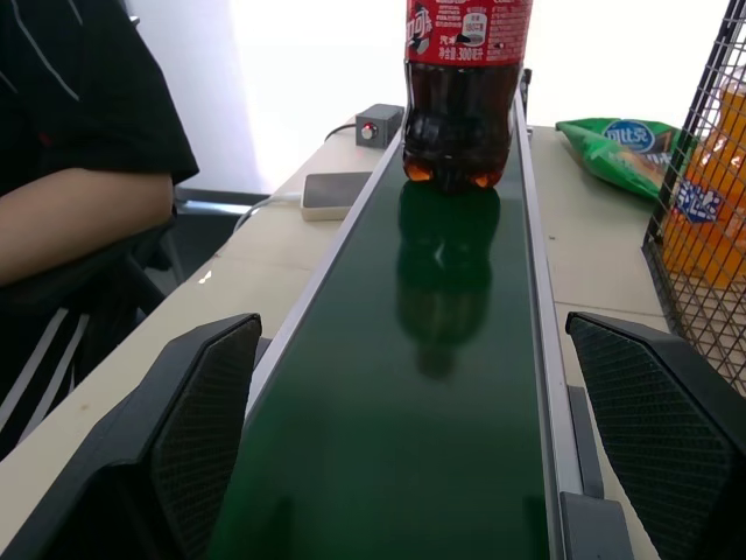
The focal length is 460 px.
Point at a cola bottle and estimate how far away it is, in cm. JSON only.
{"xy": [464, 43], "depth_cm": 21.4}
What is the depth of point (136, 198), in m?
0.510
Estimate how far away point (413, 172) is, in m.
0.263
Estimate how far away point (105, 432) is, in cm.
6.0
